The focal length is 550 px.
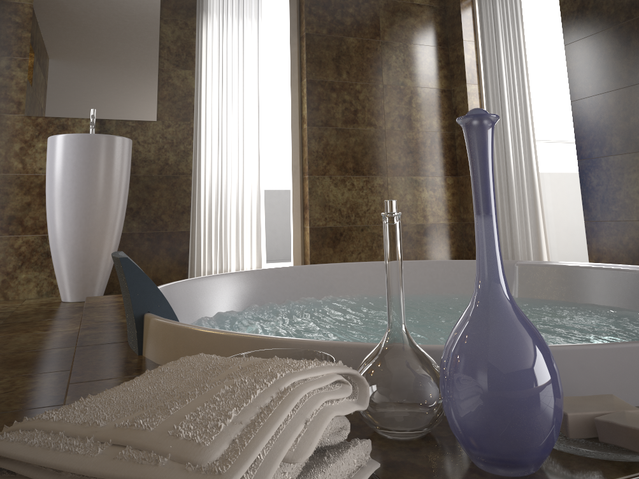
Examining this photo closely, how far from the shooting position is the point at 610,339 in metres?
1.53

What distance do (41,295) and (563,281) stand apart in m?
2.80

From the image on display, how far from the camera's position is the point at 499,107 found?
12.4 ft

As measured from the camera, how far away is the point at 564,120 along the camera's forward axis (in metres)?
4.10

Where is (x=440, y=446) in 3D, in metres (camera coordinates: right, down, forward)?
(0.15, 0.25, 0.75)

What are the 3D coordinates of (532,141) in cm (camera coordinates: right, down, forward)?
(140, -63, 355)

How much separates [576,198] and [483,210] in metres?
3.85

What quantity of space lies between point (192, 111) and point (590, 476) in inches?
132

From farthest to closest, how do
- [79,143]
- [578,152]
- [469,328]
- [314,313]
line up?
[578,152]
[79,143]
[314,313]
[469,328]

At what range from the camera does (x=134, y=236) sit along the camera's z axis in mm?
3514

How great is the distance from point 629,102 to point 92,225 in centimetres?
298

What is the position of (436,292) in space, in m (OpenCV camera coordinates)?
(0.51, 0.22, 2.51)

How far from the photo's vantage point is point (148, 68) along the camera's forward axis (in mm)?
3488

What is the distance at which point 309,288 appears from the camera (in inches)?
95.8

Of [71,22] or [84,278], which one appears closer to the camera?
[84,278]

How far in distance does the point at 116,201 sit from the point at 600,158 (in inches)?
108

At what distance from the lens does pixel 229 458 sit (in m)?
0.46

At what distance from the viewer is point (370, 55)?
4086 mm

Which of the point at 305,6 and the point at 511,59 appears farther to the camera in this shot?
the point at 305,6

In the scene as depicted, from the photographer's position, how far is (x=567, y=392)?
868 millimetres

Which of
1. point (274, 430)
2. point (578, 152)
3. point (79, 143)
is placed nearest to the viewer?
point (274, 430)

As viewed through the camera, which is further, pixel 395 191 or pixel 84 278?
pixel 395 191

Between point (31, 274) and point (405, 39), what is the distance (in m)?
3.08
